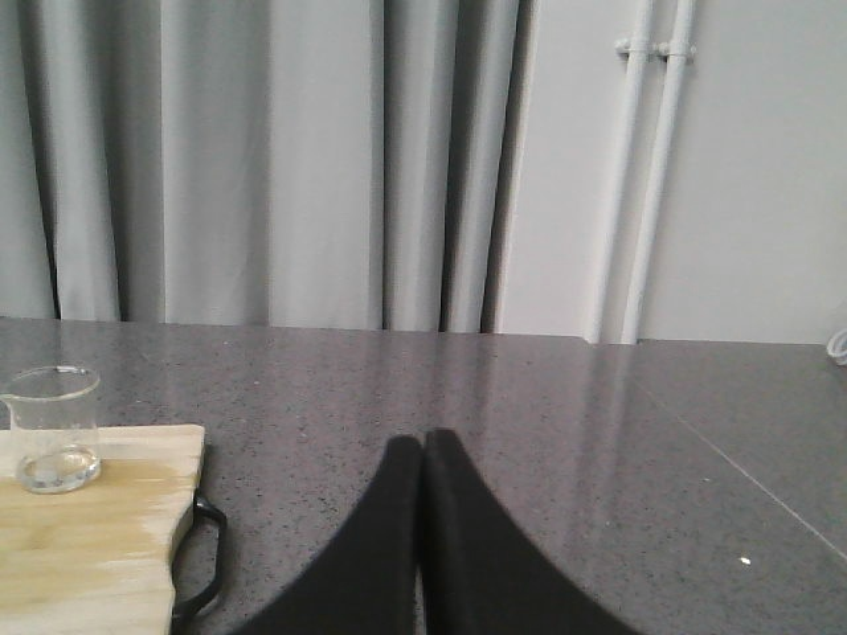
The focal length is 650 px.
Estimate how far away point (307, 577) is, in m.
0.07
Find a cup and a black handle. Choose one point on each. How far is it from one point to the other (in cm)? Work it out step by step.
Cup: at (54, 430), depth ≈ 37.1 cm
Black handle: at (201, 557), depth ≈ 35.6 cm
Gap across the image ≈ 11.1 cm
Depth gap = 37.1 − 35.6 = 1.5 cm
Total distance = √(gap across the image² + depth gap²) = √(11.1² + 1.5²) = 11.2 cm
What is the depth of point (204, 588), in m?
0.33
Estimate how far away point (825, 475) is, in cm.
51.3
